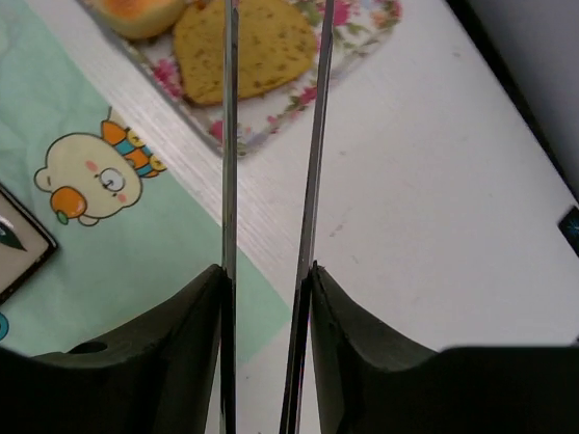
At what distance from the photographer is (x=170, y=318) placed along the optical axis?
9.3cm

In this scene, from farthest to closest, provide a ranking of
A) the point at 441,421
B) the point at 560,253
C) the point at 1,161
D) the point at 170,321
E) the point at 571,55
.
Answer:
the point at 560,253
the point at 571,55
the point at 1,161
the point at 170,321
the point at 441,421

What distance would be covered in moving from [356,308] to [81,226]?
0.269 metres

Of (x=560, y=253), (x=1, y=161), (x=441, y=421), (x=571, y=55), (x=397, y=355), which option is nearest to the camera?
(x=441, y=421)

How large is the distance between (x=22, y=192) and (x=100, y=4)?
144mm

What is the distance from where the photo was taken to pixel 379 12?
1.211 ft

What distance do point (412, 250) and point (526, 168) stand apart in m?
0.156

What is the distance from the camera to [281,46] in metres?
0.322

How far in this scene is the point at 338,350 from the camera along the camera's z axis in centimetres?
7.6

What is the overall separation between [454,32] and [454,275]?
23.4cm

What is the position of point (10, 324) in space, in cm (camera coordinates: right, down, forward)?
(-20.6, 8.0, 29.3)

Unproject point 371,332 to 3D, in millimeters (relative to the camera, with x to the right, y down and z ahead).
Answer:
(17, 24, 85)

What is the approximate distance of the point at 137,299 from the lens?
0.317 metres

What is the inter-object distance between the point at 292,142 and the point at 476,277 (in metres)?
0.227

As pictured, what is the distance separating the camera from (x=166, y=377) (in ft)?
0.242

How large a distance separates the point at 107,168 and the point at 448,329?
1.117ft

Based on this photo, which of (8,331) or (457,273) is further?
(457,273)

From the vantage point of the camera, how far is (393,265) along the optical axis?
378 mm

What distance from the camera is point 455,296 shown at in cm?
39.7

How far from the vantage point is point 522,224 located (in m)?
0.418

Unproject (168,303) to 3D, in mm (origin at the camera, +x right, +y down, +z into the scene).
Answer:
(-31, 22, 103)

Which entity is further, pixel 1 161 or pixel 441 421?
pixel 1 161

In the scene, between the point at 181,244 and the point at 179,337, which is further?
the point at 181,244
